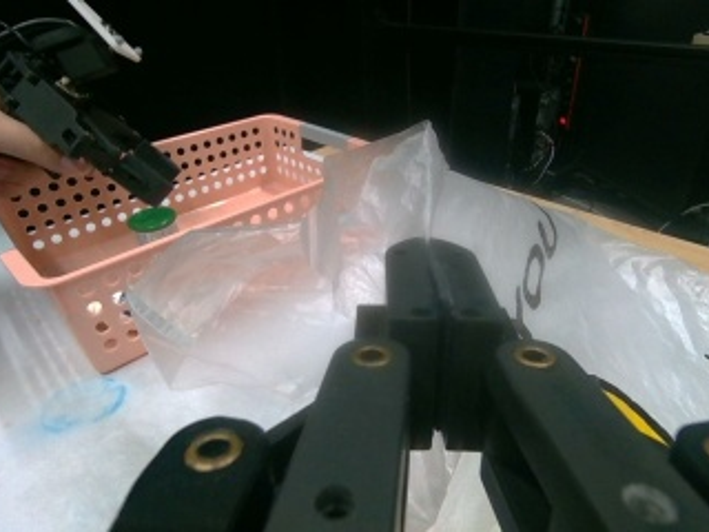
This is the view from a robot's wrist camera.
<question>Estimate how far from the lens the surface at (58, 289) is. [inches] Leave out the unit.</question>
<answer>11.3</answer>
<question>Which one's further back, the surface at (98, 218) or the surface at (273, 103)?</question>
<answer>surface at (273, 103)</answer>
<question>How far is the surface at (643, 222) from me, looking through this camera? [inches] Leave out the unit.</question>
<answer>62.9</answer>
